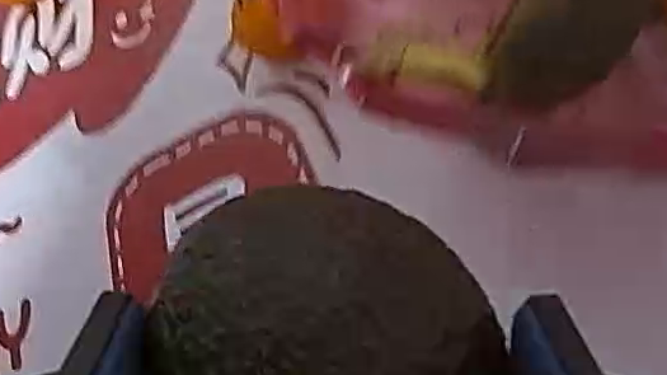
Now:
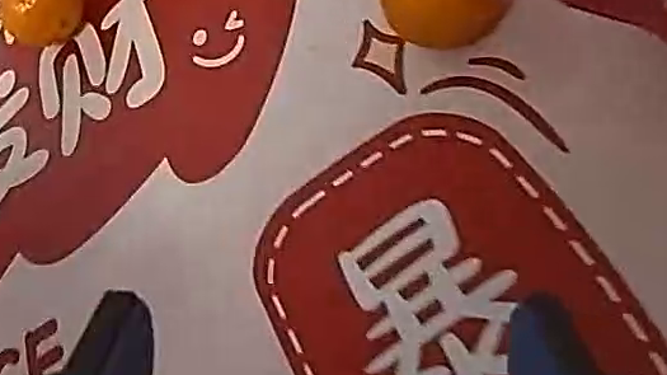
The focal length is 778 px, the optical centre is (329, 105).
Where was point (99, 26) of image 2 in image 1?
out of view
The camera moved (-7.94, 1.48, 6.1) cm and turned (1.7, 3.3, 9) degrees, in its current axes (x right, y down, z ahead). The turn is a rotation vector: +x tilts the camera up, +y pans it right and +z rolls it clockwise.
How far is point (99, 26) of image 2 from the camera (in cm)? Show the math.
Match in image 1: out of view, so can't triangulate
Depth: about 35.8 cm
